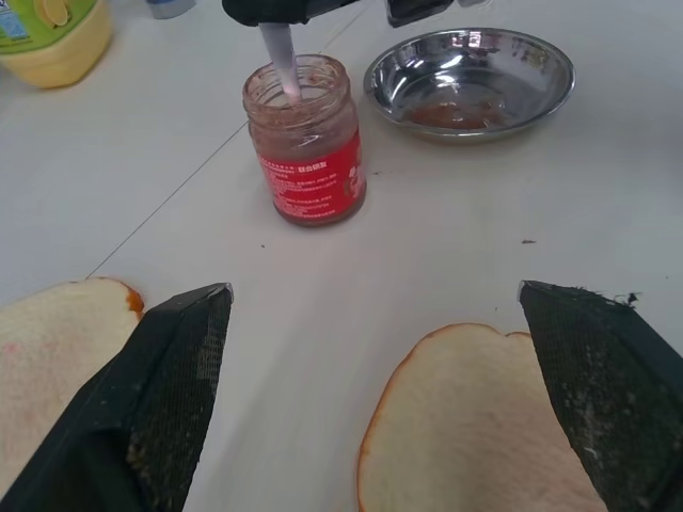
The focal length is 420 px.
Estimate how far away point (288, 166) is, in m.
0.21
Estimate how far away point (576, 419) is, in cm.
7.7
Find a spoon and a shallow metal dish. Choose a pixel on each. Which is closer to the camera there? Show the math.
Spoon: at (280, 58), depth ≈ 19.9 cm
Shallow metal dish: at (470, 80), depth ≈ 31.5 cm
Comparison: 19.9 < 31.5
Answer: spoon
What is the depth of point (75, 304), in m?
0.22
